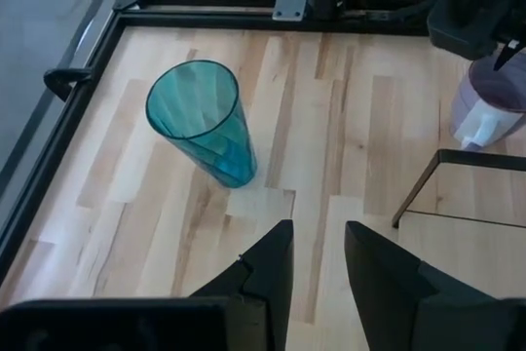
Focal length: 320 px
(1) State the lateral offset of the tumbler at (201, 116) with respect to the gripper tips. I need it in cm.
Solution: I need to move sideways to line up with the tumbler at (201, 116), and the move is 12 centimetres to the left.
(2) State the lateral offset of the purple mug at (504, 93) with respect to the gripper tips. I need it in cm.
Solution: I need to move sideways to line up with the purple mug at (504, 93), and the move is 25 centimetres to the right.
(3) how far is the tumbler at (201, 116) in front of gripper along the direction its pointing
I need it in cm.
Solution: Projected onto the approach axis, the distance from the fingertips to the tumbler at (201, 116) comes to 28 centimetres.
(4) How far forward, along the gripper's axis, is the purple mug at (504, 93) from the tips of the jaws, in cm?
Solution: Only counting the approach direction, the purple mug at (504, 93) is forward of the fingertip plane by 30 centimetres.
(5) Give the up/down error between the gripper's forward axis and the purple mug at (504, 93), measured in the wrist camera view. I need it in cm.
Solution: Aligning the fingers with the purple mug at (504, 93), as seen in the wrist camera, takes a vertical move of 2 centimetres up.
